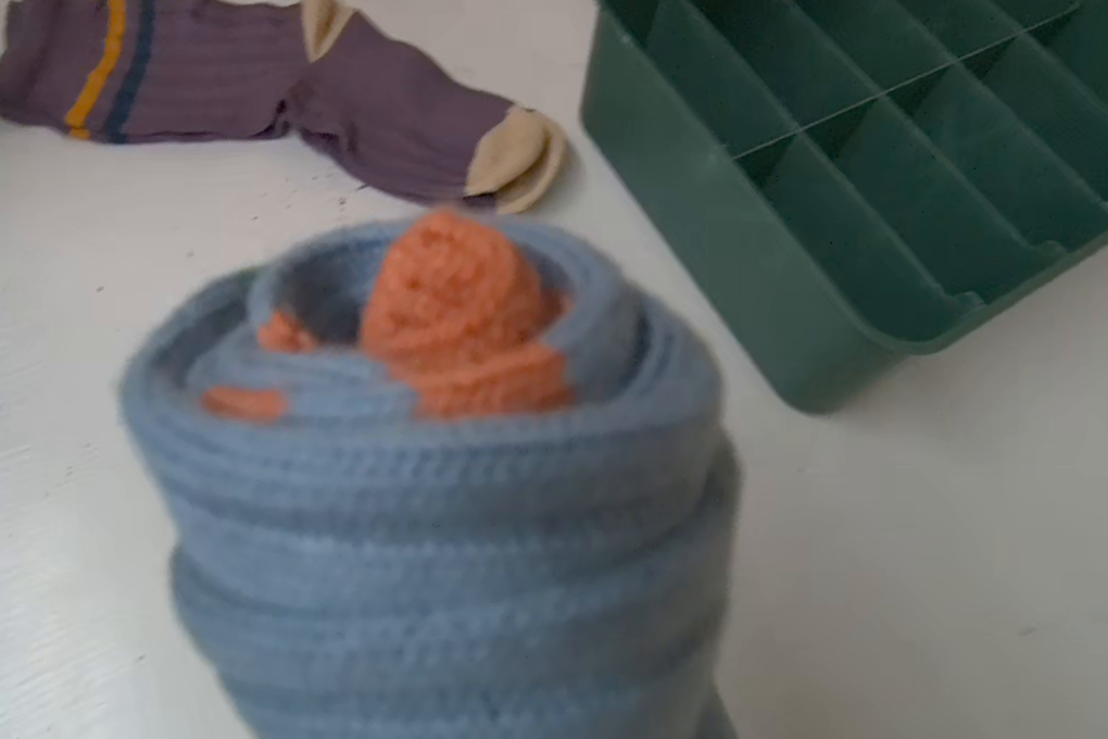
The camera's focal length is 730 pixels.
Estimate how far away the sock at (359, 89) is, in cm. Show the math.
Actual span ≈ 30.9 cm
Edges: (5, 24), (555, 126)
Apparent span = √((555 - 5)² + (126 - 24)²) = 559 px
Distance from the camera = focal length · actual span / apparent span = 730 · 30.9 / 559 = 40.4 cm
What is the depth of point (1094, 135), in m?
0.384
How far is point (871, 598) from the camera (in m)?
0.326
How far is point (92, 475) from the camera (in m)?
0.311
